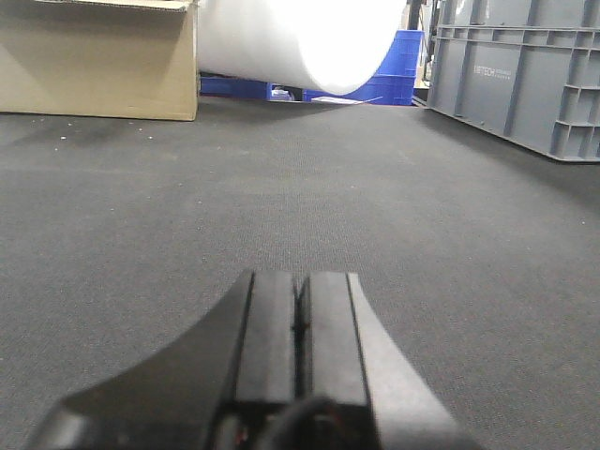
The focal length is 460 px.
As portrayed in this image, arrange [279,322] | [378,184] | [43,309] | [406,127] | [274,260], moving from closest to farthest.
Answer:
[279,322] < [43,309] < [274,260] < [378,184] < [406,127]

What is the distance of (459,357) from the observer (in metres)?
0.323

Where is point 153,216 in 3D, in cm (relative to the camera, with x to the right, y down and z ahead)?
(-15.1, 1.3, 51.9)

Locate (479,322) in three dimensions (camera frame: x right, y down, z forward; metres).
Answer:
(0.149, 0.092, 0.365)

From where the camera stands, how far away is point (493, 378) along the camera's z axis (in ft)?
1.004

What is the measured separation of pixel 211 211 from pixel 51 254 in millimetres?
175

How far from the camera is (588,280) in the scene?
44.0cm

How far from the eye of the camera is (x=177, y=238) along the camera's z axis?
470 millimetres

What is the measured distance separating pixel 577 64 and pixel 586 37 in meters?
0.042

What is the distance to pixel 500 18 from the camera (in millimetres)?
980

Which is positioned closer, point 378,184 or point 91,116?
point 378,184

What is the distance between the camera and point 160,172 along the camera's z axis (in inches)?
26.14

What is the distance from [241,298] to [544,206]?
2.094ft

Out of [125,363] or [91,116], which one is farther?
[91,116]

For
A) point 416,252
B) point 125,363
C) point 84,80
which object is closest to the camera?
point 125,363

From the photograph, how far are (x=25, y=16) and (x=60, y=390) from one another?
0.879 metres

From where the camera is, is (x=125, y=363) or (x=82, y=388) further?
(x=125, y=363)

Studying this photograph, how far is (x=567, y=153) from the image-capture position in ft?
2.697

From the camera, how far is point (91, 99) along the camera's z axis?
0.980m

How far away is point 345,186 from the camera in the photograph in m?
0.657

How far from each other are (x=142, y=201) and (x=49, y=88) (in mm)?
563

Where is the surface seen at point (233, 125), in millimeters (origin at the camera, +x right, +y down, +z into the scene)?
(-119, -172, 1004)

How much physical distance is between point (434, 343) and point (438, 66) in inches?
38.27
